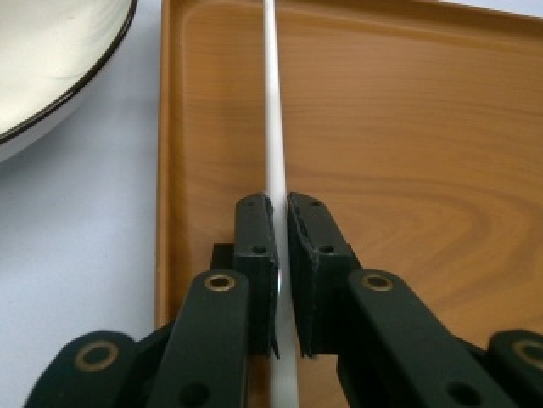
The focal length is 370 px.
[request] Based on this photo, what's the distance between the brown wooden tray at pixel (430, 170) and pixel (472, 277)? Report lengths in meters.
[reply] 0.04
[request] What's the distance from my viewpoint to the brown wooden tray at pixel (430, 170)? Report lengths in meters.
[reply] 0.15
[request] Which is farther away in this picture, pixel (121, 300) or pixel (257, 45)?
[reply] pixel (257, 45)
